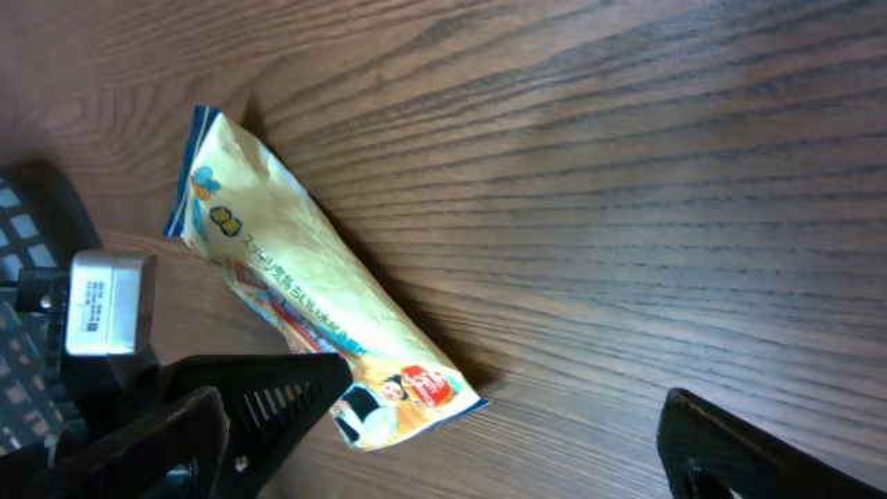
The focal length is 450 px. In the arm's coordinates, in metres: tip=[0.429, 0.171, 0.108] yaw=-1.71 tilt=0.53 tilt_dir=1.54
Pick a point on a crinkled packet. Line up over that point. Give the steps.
Crinkled packet: at (247, 216)
Going straight down, the gripper lands at: (583, 221)
Offset right in the picture ≈ -0.177 m
Offset up in the picture ≈ -0.028 m
Picture right, in the arm's axes = (cos(yaw), sin(yaw)) = (cos(-1.71), sin(-1.71)) = (-0.139, -0.990)
Picture up, in the arm's axes = (-sin(yaw), cos(yaw)) = (0.990, -0.139)
Move = offset right × picture right + offset up × picture up = -0.177 × (-0.139, -0.990) + (-0.028) × (0.990, -0.139) = (-0.003, 0.179) m
New position = tip + move = (0.429, 0.171) + (-0.003, 0.179) = (0.426, 0.350) m
Length of the move = √((-0.003)² + 0.179²) = 0.179 m
Already lined up (within 0.02 m)? 0.179 ≥ 0.02, so no
